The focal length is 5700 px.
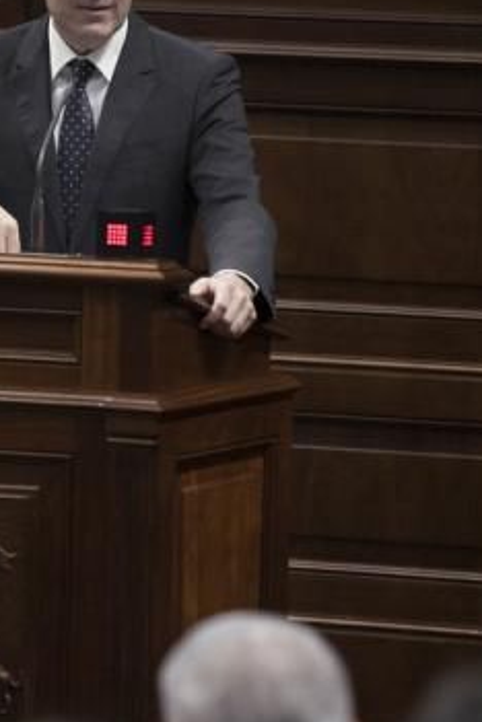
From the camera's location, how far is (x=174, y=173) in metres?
9.34

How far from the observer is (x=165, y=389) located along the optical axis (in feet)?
26.4

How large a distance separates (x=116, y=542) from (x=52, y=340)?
32cm

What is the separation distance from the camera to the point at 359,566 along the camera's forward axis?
35.1 feet

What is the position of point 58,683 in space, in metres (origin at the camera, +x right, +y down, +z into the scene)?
(-0.26, 0.46, 8.04)

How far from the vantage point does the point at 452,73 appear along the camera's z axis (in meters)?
10.7

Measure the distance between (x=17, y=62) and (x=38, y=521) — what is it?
1522 mm

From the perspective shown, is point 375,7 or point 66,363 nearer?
point 66,363

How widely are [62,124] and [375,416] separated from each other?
1.62 metres

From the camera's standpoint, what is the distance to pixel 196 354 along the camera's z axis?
8.27 metres

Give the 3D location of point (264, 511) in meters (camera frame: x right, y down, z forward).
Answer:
(0.04, 0.23, 8.74)

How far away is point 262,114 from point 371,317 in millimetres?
452

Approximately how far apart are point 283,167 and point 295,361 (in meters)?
0.37

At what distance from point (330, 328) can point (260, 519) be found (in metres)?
2.13

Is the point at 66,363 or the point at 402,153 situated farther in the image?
the point at 402,153

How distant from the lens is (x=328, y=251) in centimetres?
1081

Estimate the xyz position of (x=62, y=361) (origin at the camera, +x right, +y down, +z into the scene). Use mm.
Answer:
(-252, 0, 8077)

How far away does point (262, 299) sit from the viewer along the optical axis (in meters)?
8.59

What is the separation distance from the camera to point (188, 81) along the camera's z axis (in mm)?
9345

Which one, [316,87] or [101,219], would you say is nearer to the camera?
[101,219]

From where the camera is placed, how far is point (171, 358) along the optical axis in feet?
26.6
